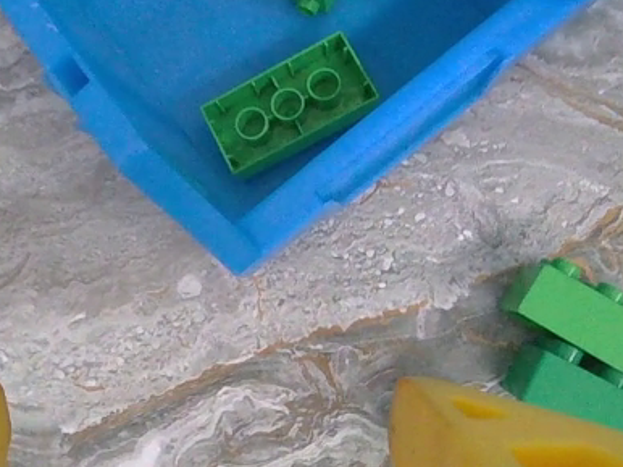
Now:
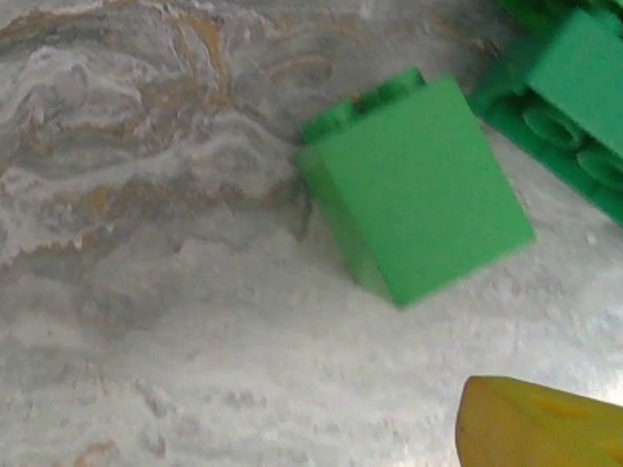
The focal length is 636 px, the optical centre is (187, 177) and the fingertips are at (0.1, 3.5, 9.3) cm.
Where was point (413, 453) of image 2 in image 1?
out of view
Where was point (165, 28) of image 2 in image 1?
[295, 364]
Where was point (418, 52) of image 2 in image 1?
[462, 356]
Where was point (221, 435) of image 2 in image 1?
out of view
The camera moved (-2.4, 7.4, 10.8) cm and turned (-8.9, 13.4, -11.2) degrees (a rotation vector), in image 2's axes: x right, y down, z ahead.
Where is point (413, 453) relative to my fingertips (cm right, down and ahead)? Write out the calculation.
Match in image 1: out of view, so can't triangulate
Depth by eye ~ 15.7 cm
Right of the camera = (x - centre x) * depth / focal length = (413 - 187) * 15.7 / 636 = 5.6 cm
Down from the camera = (y - centre y) * depth / focal length = (453 - 177) * 15.7 / 636 = 6.8 cm
Offset = (right, down, depth) - fingertips = (5.6, 6.8, 15.7) - (0.1, 3.5, 9.3) = (5.5, 3.3, 6.4) cm
Between the fingers? no
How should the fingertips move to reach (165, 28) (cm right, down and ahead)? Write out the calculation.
Match in image 1: (295, 364)
Lens distortion: small
With the camera's turn undone = (295, 364) rotated by (8.9, -13.4, 11.2) degrees = (117, 262)
Disparity in y = 262 - 28 = 234 px
Pixels from centre = 262 - 177 = 85 px
Depth = (focal length * move down - pixels from centre * move ahead) / disparity = (636 * 7.4 - 85 * 10.8) / 234 = (4706.4 - 918) / 234 = 3788.4 / 234 = 16.2 cm
Right of the camera = (x - centre x) * depth / focal length = (165 - 187) * 16.2 / 636 = -0.6 cm
Down from the camera = (y - centre y) * depth / focal length = (28 - 177) * 16.2 / 636 = -3.8 cm
Offset = (right, down, depth) - fingertips = (-0.6, -3.8, 16.2) - (0.1, 3.5, 9.3) = (-0.7, -7.3, 6.9) cm
Between the fingers? no
